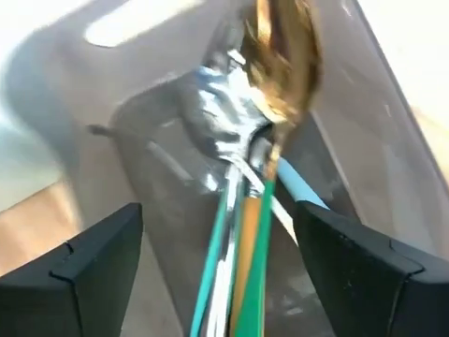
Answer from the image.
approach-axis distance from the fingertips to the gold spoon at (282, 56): 4 centimeters
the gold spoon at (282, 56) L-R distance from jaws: Right: 3 centimeters
